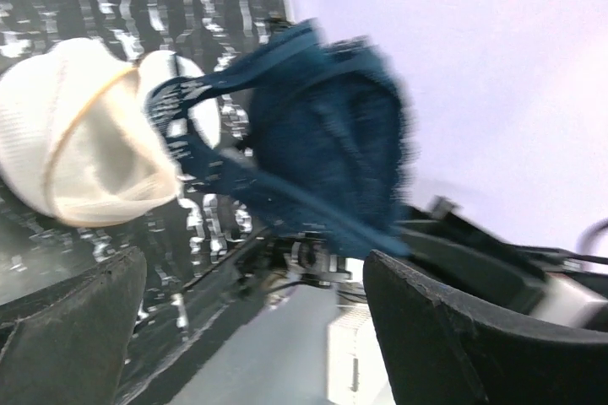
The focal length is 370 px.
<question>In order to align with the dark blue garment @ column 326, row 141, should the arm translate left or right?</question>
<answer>Right</answer>
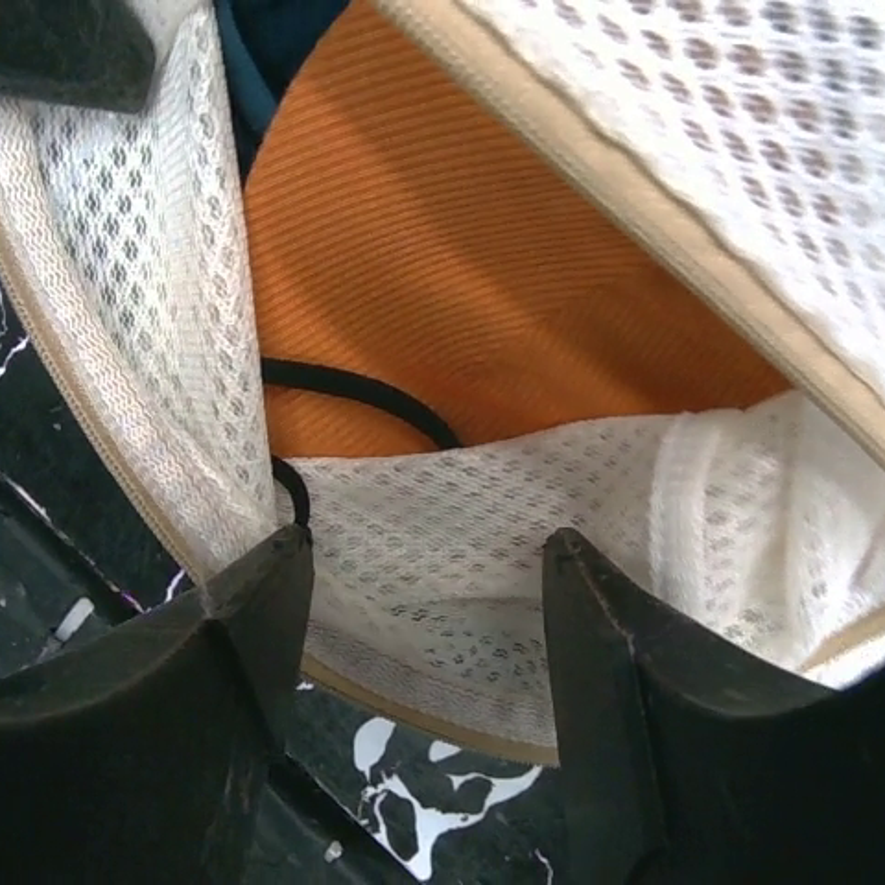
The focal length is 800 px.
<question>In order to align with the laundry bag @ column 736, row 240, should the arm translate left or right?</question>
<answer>Right</answer>
